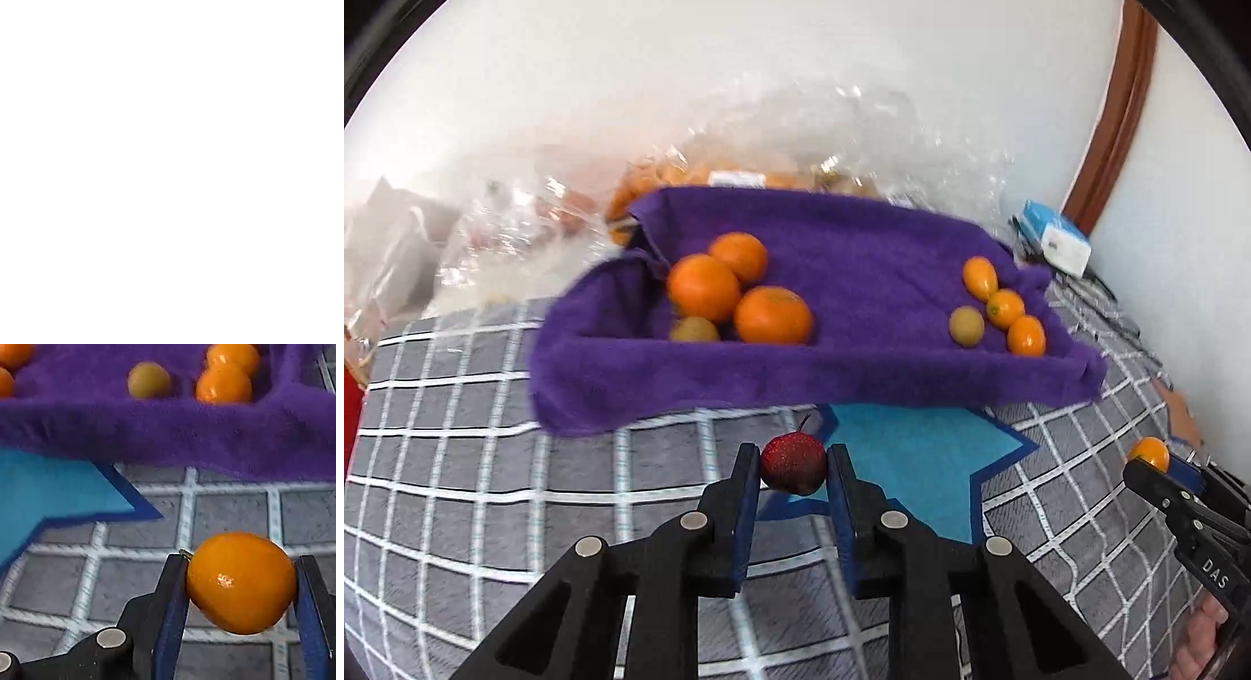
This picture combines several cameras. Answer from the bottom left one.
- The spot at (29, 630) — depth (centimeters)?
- 16 cm
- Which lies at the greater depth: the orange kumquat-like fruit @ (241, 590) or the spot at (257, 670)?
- the spot at (257, 670)
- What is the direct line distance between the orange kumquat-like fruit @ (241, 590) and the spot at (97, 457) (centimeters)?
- 14 cm
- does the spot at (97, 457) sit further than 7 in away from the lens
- yes
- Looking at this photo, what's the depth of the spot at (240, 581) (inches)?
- 4 in
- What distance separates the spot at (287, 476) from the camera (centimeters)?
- 18 cm
